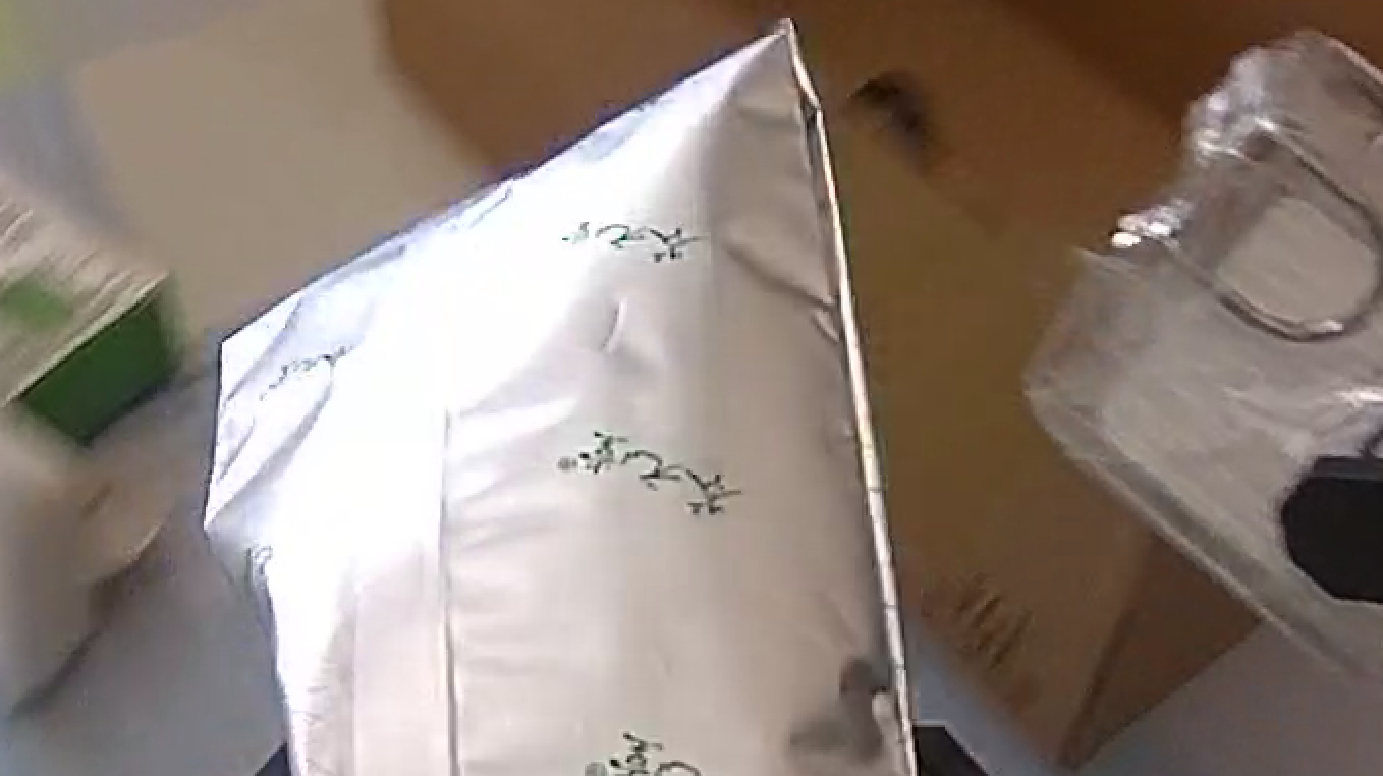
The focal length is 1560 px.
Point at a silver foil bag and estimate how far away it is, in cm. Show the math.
Location: (540, 491)
Opposite edges: (279, 681), (891, 586)
Size in pixels = √((891 − 279)² + (681 − 586)²) = 619 px
Real size ≈ 5.3 cm
Distance from the camera = focal length × real size / size in pixels = 1560 × 5.3 / 619 = 13.4 cm
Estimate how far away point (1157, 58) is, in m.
0.482
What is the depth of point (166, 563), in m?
0.381
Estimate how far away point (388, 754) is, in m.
0.125
